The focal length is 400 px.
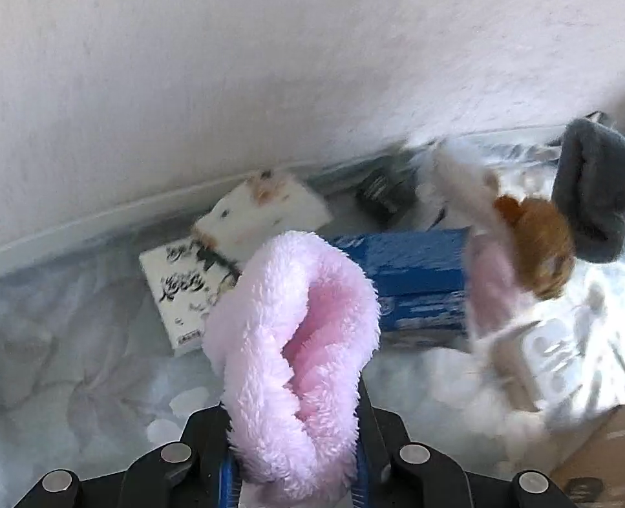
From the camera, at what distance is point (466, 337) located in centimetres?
21.1

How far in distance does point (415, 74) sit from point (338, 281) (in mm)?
169

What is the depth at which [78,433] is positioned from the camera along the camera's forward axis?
194 mm

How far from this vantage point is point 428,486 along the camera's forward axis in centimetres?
6.1

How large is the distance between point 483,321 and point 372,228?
0.11 meters

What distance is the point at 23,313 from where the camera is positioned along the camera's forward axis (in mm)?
218

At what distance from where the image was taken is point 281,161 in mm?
250

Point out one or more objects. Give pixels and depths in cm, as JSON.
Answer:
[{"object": "small black box", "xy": [383, 188], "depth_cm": 30.2}, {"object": "white printed box", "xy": [186, 288], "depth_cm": 23.2}, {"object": "flowered packet", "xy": [264, 211], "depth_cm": 24.5}, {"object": "pale blue cloth-covered desk", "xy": [50, 375], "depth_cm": 20.6}, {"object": "blue box", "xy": [419, 278], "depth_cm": 21.3}]

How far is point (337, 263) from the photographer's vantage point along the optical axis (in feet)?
0.35

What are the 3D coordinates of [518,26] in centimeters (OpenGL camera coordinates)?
(13.2, 14.8, -19.9)

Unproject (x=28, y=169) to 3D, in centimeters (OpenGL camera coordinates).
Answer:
(-14.4, 4.7, -16.4)

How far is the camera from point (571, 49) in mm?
231

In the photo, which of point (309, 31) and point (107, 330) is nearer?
point (309, 31)

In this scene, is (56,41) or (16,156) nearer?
(56,41)

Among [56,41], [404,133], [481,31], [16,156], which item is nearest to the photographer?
[56,41]

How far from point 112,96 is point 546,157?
410mm

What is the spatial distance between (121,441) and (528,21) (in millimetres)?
364

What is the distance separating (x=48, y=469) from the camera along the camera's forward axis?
17.7 cm
